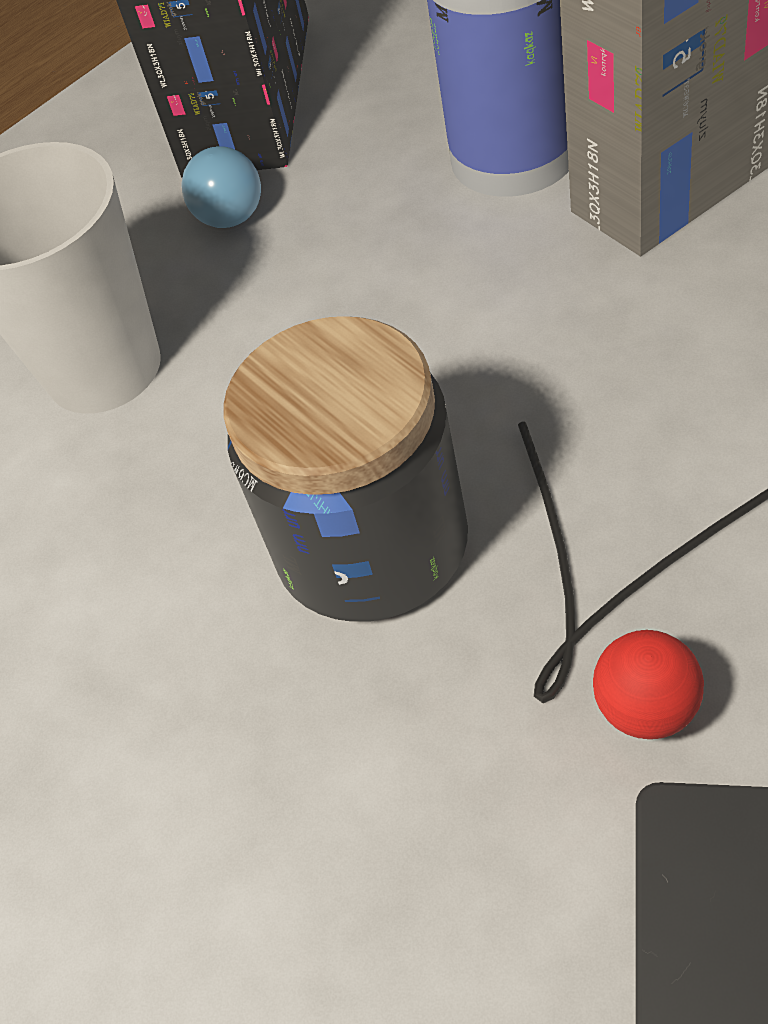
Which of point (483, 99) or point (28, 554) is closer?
point (28, 554)

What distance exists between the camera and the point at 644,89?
52.8 centimetres

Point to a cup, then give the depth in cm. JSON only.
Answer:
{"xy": [74, 285], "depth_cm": 52.9}

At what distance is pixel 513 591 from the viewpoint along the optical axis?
0.501 metres

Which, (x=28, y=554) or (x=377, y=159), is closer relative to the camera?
(x=28, y=554)

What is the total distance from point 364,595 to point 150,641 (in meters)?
0.101

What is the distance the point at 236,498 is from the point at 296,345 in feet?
0.375

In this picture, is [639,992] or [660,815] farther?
[660,815]

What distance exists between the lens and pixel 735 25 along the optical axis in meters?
0.540

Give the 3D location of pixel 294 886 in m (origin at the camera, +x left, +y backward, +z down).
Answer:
(0.033, -0.441, 0.137)

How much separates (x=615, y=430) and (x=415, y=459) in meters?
0.138

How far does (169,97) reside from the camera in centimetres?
65.9

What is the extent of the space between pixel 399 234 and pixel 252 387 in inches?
8.82

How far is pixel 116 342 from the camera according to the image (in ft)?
1.869

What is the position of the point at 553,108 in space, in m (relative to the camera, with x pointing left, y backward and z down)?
(-0.086, -0.612, -0.204)

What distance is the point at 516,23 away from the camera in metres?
0.567

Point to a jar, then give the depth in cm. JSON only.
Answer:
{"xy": [348, 466], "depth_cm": 42.3}

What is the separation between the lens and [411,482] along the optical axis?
1.444 feet

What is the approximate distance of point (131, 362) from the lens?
1.923 ft
